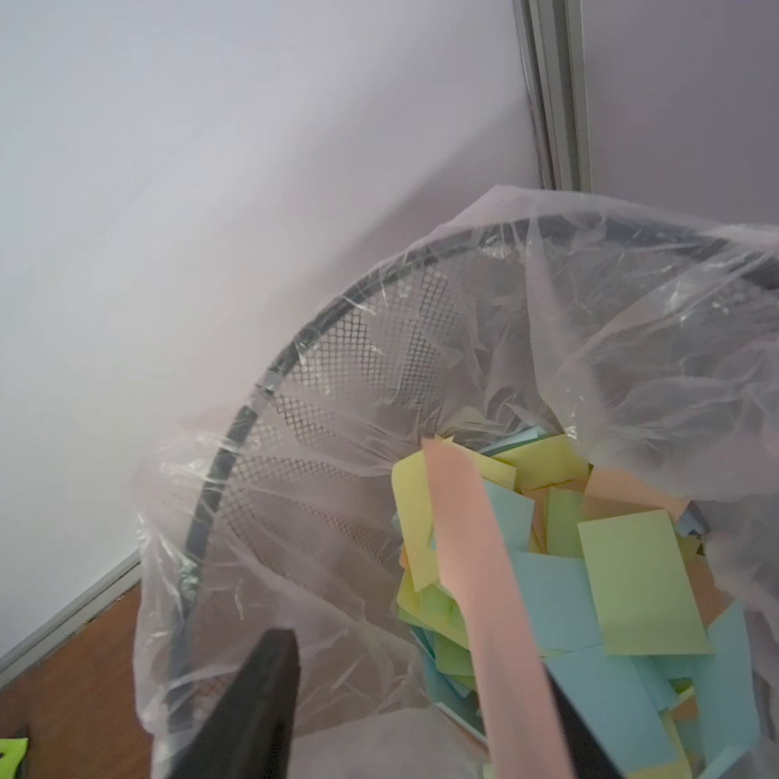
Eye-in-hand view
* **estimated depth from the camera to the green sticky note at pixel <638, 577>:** 244 millimeters.
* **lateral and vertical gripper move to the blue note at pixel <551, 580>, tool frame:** 105 millimeters right, then 122 millimeters down.
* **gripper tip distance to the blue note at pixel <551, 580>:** 203 millimeters.
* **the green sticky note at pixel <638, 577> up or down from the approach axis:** Down.
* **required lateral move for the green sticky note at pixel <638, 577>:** Right.
